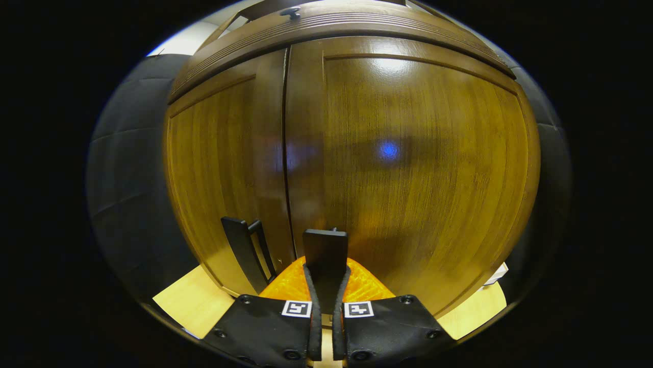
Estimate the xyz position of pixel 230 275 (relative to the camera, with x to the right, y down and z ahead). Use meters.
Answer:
(-0.177, 0.180, 0.218)

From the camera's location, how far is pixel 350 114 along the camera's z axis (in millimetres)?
105

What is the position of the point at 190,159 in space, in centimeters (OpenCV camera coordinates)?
(-18.1, -4.3, 15.6)

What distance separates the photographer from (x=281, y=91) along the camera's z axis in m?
0.108

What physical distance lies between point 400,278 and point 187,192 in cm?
30.9

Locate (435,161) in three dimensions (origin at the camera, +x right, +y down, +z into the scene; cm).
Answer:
(8.0, -2.2, 10.0)

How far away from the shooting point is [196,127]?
0.139m

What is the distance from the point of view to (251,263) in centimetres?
13.0

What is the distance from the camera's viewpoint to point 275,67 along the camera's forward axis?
100 mm

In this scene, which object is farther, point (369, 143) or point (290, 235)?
point (290, 235)

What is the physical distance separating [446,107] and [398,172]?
0.072 metres

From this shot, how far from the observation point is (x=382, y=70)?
0.086 metres

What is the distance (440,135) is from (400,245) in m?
0.110

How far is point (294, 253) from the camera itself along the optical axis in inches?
6.26

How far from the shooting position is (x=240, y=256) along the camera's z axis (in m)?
0.131

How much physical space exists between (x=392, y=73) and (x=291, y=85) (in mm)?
80

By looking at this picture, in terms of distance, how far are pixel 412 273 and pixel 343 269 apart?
0.307 feet

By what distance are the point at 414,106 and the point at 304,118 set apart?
0.272 feet

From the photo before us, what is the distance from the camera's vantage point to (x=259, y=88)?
0.362 feet

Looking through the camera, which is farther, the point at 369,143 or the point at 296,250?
the point at 296,250
